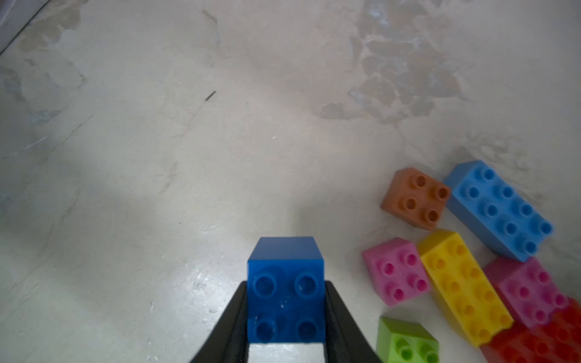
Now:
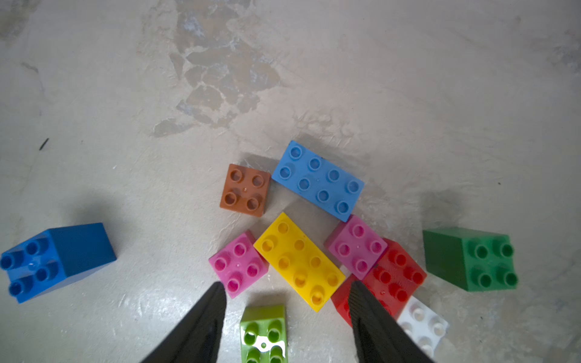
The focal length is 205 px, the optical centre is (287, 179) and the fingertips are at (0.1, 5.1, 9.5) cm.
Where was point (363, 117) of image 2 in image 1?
[543, 154]
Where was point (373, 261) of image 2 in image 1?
[550, 313]
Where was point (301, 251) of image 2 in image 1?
[474, 280]
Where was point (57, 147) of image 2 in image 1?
[222, 102]
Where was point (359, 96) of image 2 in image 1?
[543, 130]
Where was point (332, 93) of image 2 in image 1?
[513, 119]
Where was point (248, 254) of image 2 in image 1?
[415, 266]
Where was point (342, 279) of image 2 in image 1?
[510, 321]
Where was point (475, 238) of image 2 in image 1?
out of view
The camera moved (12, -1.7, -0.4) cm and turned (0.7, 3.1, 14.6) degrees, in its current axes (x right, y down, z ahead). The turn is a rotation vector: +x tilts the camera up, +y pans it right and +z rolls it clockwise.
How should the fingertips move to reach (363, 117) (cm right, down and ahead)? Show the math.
Same point in image 1: (543, 154)
Lens distortion: small
With the camera's turn undone = (543, 154) rotated by (-0.7, -3.1, -14.6) degrees = (503, 100)
Parallax in x = 503 − 363 = 140 px
Pixels from centre = 503 − 287 = 216 px
Depth = (focal length × move right − pixels from centre × move ahead) ÷ parallax = (205 × 12 − 216 × (-0.4)) ÷ 140 = (2460 − (-86.4)) ÷ 140 = 2546.4 ÷ 140 = 18.2 cm
Right of the camera ≈ 6.8 cm
Down from the camera ≈ -5.2 cm
Offset = (right, down, depth) − fingertips = (6.8, -5.2, 18.2) − (0.1, 5.1, 9.5) = (6.7, -10.3, 8.7) cm
Is that point where the fingertips would close? no
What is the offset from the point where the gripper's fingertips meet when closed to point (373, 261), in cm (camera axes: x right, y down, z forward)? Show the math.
Same point in image 1: (550, 313)
Lens distortion: small
With the camera's turn undone = (550, 313) rotated by (-0.7, -3.1, -14.6) degrees = (547, 242)
Parallax in x = 547 − 373 = 174 px
Pixels from centre = 547 − 287 = 260 px
Depth = (focal length × move right − pixels from centre × move ahead) ÷ parallax = (205 × 12 − 260 × (-0.4)) ÷ 174 = (2460 − (-104)) ÷ 174 = 2564 ÷ 174 = 14.7 cm
Right of the camera ≈ 6.2 cm
Down from the camera ≈ 5.5 cm
Offset = (right, down, depth) − fingertips = (6.2, 5.5, 14.7) − (0.1, 5.1, 9.5) = (6.1, 0.4, 5.2) cm
Is that point where the fingertips would close? no
